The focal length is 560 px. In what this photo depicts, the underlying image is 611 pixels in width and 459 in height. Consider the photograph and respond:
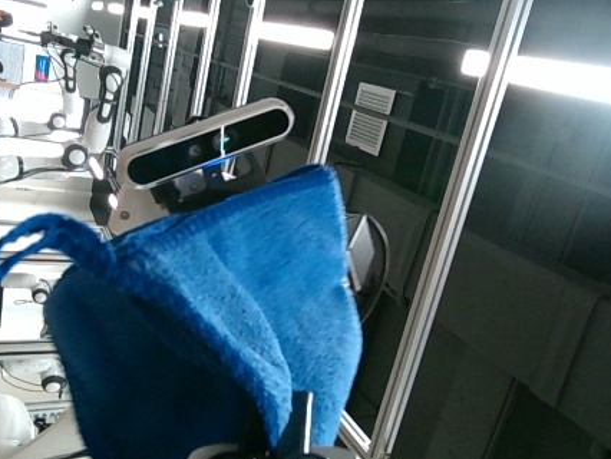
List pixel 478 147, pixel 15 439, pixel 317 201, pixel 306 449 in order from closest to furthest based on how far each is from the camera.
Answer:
pixel 306 449, pixel 317 201, pixel 15 439, pixel 478 147

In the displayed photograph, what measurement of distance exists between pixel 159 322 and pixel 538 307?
2.291 metres

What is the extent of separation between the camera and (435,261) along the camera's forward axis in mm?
1047

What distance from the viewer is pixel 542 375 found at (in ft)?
7.081

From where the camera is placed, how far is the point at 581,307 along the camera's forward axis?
2029mm

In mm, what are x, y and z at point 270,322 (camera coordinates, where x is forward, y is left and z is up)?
(148, 9, -25)

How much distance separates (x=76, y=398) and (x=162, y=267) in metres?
0.040

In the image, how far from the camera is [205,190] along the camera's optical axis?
1.115 feet

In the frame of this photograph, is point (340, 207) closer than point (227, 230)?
No

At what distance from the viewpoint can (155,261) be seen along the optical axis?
0.125m

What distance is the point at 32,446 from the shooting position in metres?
0.736

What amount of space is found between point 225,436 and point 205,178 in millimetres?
225

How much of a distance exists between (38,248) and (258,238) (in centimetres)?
5.6

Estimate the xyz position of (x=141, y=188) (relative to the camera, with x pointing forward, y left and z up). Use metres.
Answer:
(0.323, 0.095, 0.024)

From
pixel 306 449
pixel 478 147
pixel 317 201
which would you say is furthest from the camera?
pixel 478 147

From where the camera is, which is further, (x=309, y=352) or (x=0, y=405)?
(x=0, y=405)

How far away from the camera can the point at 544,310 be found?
2.166 metres

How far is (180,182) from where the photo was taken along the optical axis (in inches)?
13.11

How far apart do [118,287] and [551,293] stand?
2.269 m

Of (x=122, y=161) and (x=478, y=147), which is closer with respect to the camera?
(x=122, y=161)

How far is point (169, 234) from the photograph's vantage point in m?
0.133

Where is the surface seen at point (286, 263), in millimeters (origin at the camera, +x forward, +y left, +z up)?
(157, 5, -9)
